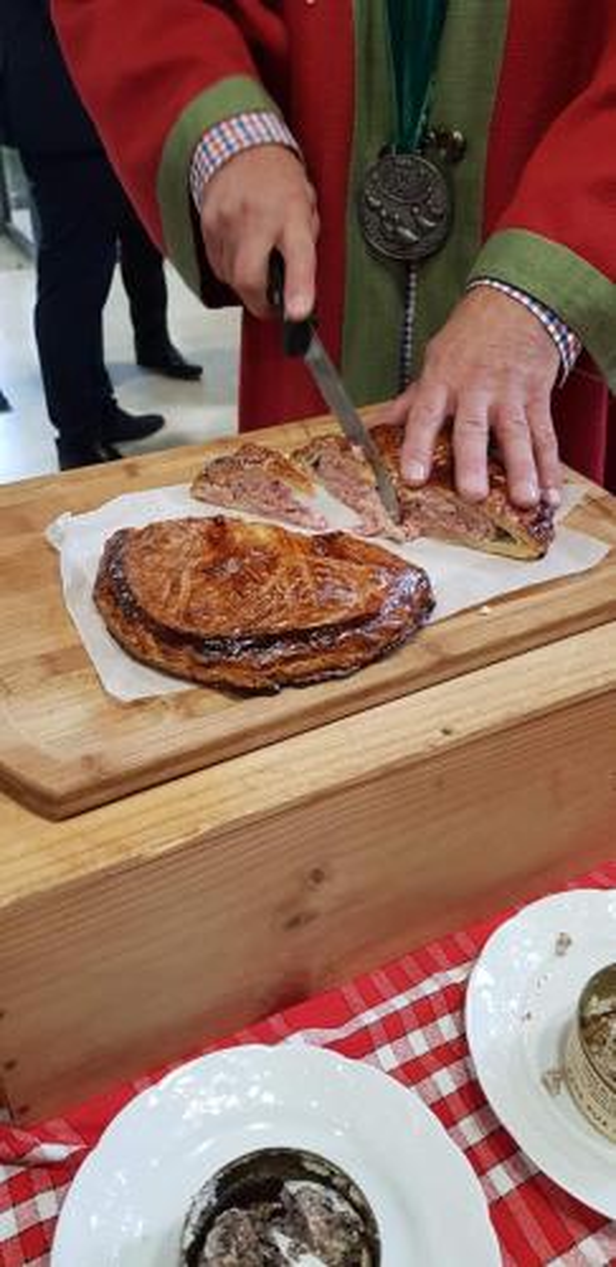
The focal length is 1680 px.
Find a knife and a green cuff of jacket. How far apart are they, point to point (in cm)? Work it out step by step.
Knife: pixel (330, 383), depth ≈ 118.5 cm
Green cuff of jacket: pixel (181, 168), depth ≈ 130.3 cm
Difference in the image plane ≈ 21.7 cm
Depth difference = 130.3 - 118.5 = 11.8 cm
Distance = sqrt(difference in the image plane^2 + depth difference^2) = sqrt(21.7^2 + 11.8^2) = 24.7 cm
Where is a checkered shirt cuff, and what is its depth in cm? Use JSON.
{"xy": [546, 320], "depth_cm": 119.4}
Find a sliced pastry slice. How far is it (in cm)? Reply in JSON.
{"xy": [460, 513], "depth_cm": 116.9}
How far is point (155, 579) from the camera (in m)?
1.071
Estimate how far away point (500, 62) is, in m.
1.289
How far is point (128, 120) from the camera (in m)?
1.360
